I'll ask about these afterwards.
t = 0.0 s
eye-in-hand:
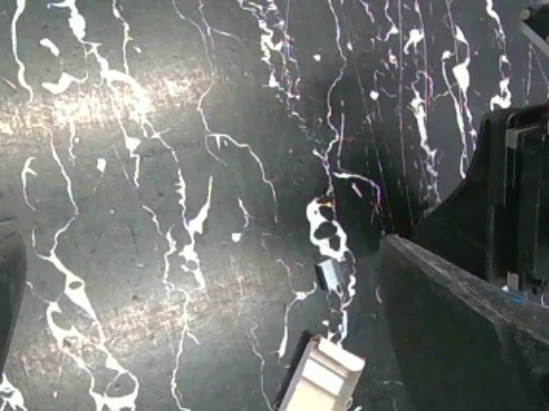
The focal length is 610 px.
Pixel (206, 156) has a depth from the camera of 13.8 inches.
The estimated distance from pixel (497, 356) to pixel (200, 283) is 10.5 inches.
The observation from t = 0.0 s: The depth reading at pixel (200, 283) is 13.8 inches.
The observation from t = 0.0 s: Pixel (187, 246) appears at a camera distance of 13.6 inches.
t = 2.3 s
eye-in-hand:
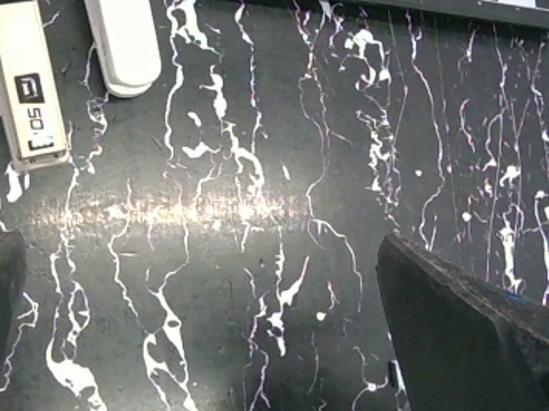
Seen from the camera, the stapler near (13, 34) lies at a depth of 11.7 inches.
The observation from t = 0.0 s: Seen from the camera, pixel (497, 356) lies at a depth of 3.7 inches.
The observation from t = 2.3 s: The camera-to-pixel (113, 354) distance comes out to 13.6 inches.
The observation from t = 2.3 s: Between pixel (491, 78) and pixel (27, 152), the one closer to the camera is pixel (27, 152).
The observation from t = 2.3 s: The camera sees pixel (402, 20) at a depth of 17.9 inches.
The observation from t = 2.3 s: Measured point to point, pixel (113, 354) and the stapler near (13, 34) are 7.3 inches apart.
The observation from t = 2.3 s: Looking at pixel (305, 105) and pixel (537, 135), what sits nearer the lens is pixel (305, 105).
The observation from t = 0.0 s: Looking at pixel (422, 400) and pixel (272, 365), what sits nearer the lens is pixel (422, 400).
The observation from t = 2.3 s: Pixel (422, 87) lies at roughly 17.8 inches from the camera.
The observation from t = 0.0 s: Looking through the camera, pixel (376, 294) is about 16.2 inches away.
